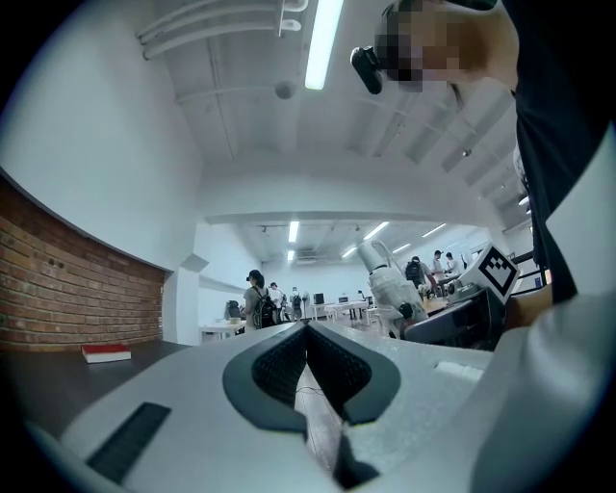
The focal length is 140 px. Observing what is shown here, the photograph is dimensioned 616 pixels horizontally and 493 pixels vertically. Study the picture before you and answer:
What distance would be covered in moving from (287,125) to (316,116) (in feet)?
1.52

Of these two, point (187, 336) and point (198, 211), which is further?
point (198, 211)

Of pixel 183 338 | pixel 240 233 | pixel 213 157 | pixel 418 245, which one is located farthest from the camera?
pixel 418 245

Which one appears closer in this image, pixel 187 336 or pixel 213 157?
pixel 187 336

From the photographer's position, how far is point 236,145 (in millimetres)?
1830

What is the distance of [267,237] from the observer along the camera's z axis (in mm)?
4358

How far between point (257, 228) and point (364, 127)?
3.33m

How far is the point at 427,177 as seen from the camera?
251.1cm

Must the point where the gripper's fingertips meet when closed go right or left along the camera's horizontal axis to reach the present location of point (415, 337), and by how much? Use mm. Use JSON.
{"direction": "right", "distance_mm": 114}

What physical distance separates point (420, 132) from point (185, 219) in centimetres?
404.5

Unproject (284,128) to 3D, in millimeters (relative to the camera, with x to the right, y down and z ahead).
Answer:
(-320, -1696, 1702)

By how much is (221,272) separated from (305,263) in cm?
325.0

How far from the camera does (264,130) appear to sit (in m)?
1.75

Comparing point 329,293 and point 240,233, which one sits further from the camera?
point 329,293

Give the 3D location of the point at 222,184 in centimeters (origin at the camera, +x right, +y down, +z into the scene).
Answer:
(-118.7, -89.8, 178.2)

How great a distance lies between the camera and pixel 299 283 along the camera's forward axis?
511.9 cm

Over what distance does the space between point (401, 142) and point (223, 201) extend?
3.29 meters

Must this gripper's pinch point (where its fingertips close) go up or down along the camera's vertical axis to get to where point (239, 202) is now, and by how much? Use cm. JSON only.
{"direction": "up", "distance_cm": 64.2}

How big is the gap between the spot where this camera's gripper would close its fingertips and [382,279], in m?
0.13

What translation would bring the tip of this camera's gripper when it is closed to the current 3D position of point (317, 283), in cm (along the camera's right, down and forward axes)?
(36.2, 125.3, 507.7)

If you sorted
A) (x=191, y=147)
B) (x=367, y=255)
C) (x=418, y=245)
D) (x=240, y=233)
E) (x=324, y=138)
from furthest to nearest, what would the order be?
(x=418, y=245), (x=240, y=233), (x=324, y=138), (x=191, y=147), (x=367, y=255)

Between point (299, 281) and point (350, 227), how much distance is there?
2579mm

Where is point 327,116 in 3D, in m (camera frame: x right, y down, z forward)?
(0.307, -1.956, 1.696)

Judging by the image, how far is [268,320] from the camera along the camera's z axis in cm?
187.6

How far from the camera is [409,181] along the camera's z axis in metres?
2.33

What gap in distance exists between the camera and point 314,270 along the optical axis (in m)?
5.34

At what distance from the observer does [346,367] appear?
2.55 inches
